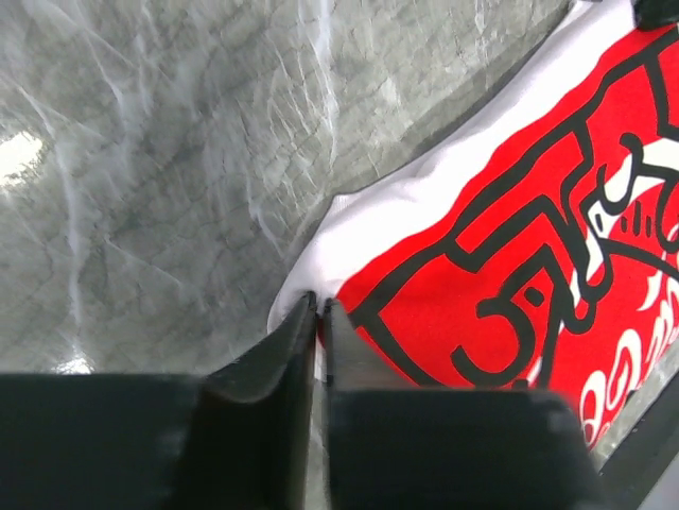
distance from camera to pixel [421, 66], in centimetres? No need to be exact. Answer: 17 cm
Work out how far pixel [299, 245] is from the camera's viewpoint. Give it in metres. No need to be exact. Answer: 0.16 m
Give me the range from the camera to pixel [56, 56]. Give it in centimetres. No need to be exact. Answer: 11 cm
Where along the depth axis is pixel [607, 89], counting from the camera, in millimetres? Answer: 194 mm
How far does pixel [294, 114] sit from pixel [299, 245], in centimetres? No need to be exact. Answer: 5 cm
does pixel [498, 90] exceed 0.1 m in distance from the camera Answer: yep
